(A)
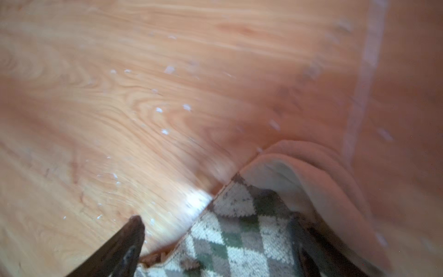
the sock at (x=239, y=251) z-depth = 0.106 metres.
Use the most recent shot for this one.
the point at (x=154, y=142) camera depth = 0.135 metres.
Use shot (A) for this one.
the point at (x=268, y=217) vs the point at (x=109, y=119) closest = The point at (x=268, y=217).
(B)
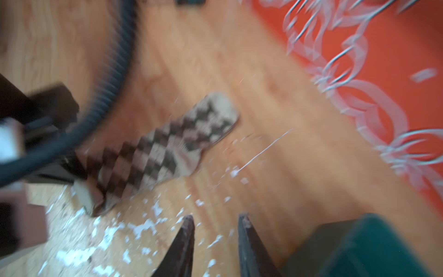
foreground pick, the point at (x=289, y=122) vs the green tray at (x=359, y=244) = The green tray at (x=359, y=244).
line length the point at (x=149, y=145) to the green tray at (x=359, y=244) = 0.352 metres.
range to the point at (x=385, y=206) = 0.309 metres.
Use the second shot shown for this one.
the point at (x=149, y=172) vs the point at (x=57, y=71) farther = The point at (x=57, y=71).
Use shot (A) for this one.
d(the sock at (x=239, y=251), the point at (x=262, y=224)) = 0.026 metres.
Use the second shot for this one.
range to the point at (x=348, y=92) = 0.424 metres.
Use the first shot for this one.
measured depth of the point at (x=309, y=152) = 0.091 metres.
